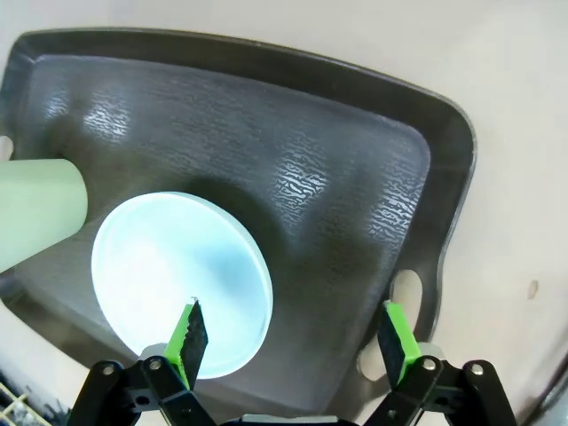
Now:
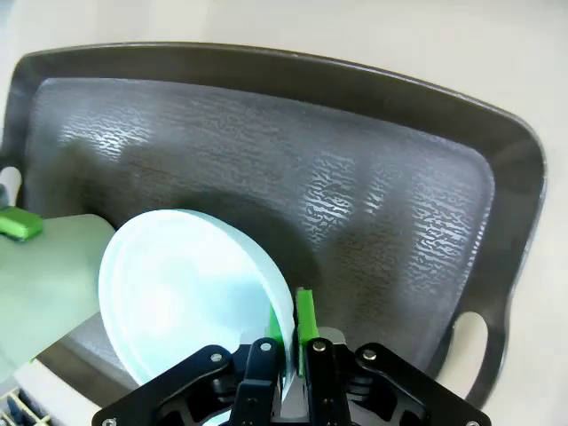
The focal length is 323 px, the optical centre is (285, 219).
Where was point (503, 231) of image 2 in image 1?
[436, 199]
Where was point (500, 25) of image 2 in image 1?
[449, 19]
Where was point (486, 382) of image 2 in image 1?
[422, 334]
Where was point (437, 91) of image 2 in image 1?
[376, 77]
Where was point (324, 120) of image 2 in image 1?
[282, 98]
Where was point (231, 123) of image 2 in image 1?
[203, 99]
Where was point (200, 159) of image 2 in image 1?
[176, 129]
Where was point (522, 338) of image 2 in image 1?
[461, 301]
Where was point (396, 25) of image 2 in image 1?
[350, 18]
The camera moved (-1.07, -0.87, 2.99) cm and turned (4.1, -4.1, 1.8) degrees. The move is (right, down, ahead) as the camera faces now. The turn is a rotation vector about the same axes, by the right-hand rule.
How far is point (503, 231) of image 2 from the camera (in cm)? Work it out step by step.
Match in image 1: (436, 199)
Lens distortion: too large to triangulate
Depth ~ 13.8 cm
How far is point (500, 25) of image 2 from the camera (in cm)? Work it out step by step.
Match in image 1: (449, 19)
Lens distortion: too large to triangulate
Depth ~ 12.7 cm
